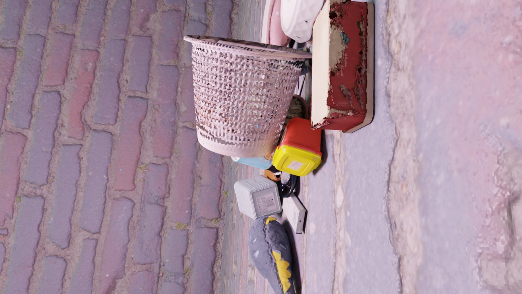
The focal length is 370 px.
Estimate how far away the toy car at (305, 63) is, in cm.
78.7
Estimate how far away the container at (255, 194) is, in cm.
95.4
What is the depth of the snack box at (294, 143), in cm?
67.1
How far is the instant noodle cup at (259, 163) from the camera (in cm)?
89.6
